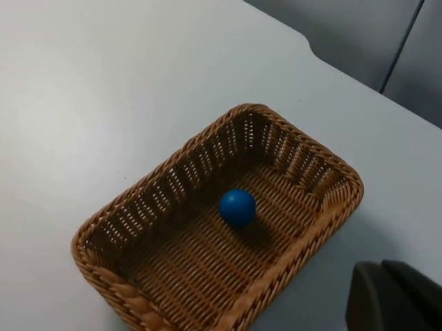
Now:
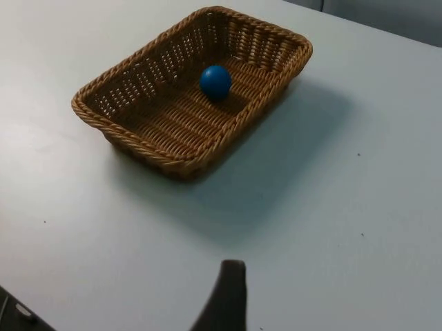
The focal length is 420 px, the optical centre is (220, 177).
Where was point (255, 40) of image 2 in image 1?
[296, 154]
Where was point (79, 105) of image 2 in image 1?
[78, 251]
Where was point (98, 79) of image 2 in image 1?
[107, 209]
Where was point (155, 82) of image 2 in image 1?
[174, 198]
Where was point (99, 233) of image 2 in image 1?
out of view
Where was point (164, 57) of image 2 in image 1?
[187, 169]
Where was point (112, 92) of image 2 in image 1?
[122, 219]
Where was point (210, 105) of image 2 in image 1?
[233, 236]
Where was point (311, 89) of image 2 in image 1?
[354, 222]
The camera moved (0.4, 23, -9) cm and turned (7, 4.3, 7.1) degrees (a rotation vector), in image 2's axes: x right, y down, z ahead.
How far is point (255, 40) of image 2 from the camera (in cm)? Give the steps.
In image 1: (296, 154)
Lens distortion: small
With the camera's turn undone = (296, 154) rotated by (-7, -4.3, -7.1) degrees = (264, 198)
Shift in y = 198 - 40 = 158 px
Pixels from centre = 198 - 177 = 21 px
Depth = (focal length * move down - pixels from centre * move ahead) / shift = (420 * 23 - 21 * (-9)) / 158 = (9660 - (-189)) / 158 = 9849 / 158 = 62.3 cm
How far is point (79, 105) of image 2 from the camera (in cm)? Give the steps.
In image 1: (78, 251)
Lens distortion: small
With the camera's turn undone = (78, 251) rotated by (-7, -4.3, -7.1) degrees = (51, 329)
Shift in y = 329 - 105 = 224 px
Pixels from centre = 329 - 177 = 152 px
Depth = (focal length * move down - pixels from centre * move ahead) / shift = (420 * 23 - 152 * (-9)) / 224 = (9660 - (-1368)) / 224 = 11028 / 224 = 49.2 cm
